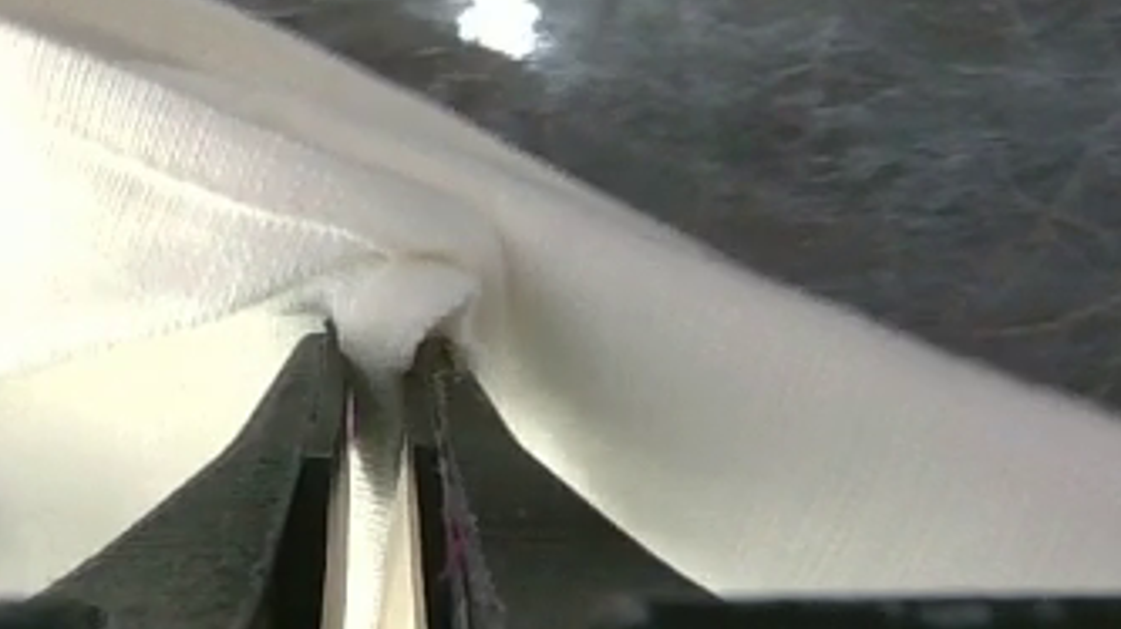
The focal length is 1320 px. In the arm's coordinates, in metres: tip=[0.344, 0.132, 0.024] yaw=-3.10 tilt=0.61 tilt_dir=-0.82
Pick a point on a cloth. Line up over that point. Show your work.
Cloth: at (166, 190)
Spot straight below the gripper: (377, 367)
Offset right in the picture ≈ -0.036 m
Offset up in the picture ≈ 0.009 m
Picture right, in the arm's axes = (cos(yaw), sin(yaw)) = (cos(-3.10), sin(-3.10)) = (-0.999, -0.042)
Picture up, in the arm's axes = (-sin(yaw), cos(yaw)) = (0.042, -0.999)
Move = offset right × picture right + offset up × picture up = -0.036 × (-0.999, -0.042) + 0.009 × (0.042, -0.999) = (0.036, -0.007) m
Goal = tip + move = (0.344, 0.132) + (0.036, -0.007) = (0.380, 0.125) m
Length of the move = √(0.036² + (-0.007)²) = 0.037 m
Lined up before moving (within 0.02 m)? 0.037 ≥ 0.02, so no
